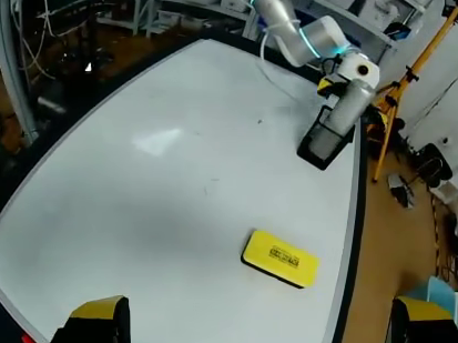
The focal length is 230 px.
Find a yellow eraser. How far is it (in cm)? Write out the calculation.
Pixel: (278, 259)
Edge pixels: (274, 275), (289, 245)
Apparent size = √((289 - 274)² + (275 - 245)²) = 34 px
Real size ≈ 4.9 cm
Depth = focal length × real size / apparent size = 230 × 4.9 / 34 = 33.1 cm
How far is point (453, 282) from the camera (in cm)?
158.6
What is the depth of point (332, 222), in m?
0.418
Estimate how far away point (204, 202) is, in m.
0.357
